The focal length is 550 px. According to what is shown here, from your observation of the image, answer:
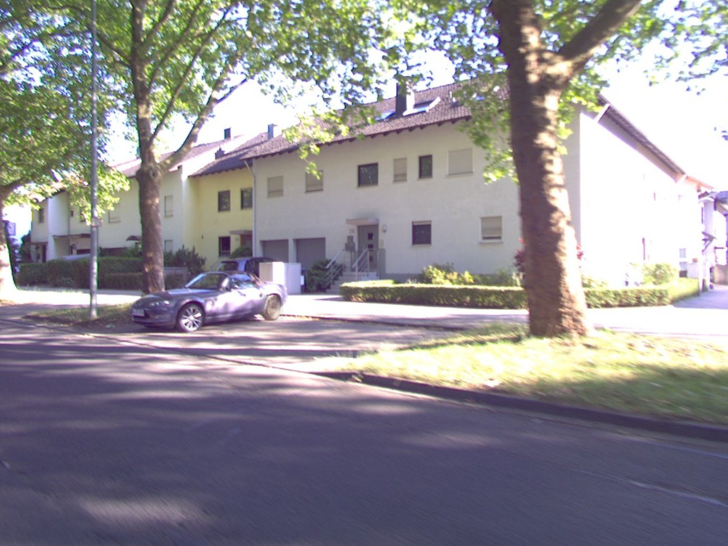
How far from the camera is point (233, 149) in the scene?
36.8m

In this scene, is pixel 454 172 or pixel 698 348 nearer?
pixel 698 348

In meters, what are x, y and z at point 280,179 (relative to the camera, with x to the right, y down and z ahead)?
(-4.32, -4.66, 27.99)

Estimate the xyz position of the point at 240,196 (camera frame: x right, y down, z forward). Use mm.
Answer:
(-7307, -4432, 32258)

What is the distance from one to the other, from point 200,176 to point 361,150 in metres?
12.9

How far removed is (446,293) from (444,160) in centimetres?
785

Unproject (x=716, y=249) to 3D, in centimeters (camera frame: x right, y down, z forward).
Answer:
(2991, -199, 4700)

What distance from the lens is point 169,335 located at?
11.6 metres

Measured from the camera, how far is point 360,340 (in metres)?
10.6

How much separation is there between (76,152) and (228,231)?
1088 cm

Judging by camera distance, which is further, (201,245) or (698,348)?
(201,245)

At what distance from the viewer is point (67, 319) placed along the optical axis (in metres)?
13.7

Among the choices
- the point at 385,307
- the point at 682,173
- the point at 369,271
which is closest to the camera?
the point at 385,307

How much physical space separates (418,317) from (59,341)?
7844mm

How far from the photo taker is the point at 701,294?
20658 mm

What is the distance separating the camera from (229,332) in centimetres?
1205

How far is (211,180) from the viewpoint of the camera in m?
33.8

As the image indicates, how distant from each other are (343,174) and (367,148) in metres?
1.76

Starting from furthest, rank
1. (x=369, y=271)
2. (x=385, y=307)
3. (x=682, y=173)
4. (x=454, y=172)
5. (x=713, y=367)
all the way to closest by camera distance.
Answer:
(x=682, y=173) > (x=369, y=271) > (x=454, y=172) > (x=385, y=307) > (x=713, y=367)

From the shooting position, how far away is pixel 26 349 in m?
10.0

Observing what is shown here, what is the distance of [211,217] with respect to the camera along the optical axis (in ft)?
111

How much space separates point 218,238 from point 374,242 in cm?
1305

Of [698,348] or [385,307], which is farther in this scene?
[385,307]
